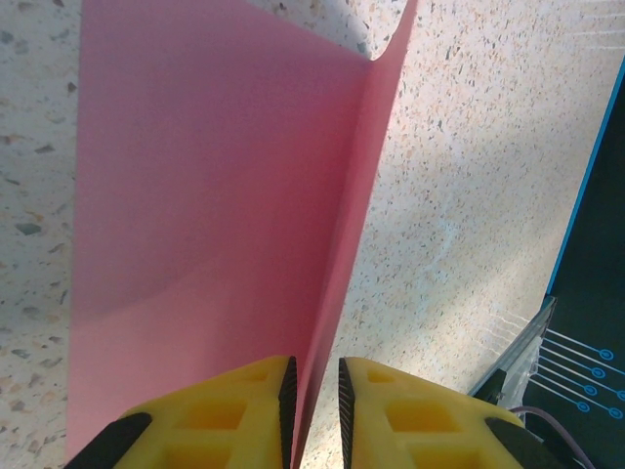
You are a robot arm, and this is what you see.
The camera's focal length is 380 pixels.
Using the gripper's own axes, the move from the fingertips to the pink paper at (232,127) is 2 cm to the left, 5 cm up and 4 cm forward.
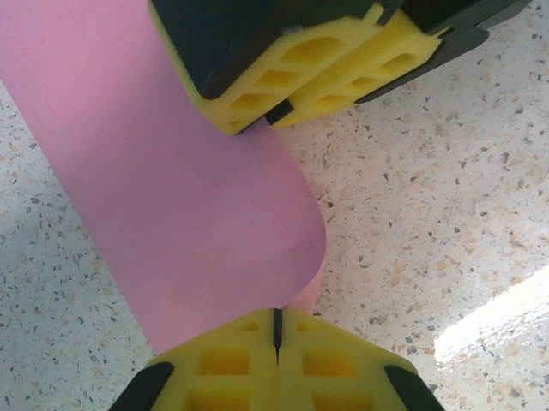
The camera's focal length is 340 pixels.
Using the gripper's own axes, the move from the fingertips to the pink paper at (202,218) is 3 cm to the left, 1 cm up and 5 cm forward.
